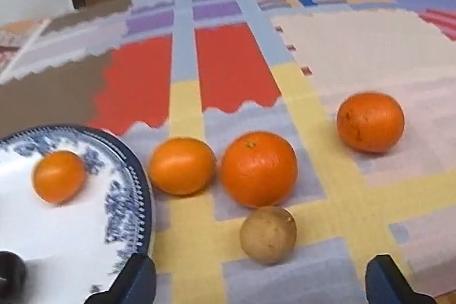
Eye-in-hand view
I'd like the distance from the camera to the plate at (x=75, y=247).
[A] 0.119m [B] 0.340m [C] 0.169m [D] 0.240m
C
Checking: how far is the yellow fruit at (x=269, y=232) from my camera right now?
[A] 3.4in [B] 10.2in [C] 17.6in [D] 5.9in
D
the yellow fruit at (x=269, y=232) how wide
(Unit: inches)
1.0in.
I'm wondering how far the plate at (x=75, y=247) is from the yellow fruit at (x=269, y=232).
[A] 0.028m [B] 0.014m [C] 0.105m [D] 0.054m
C
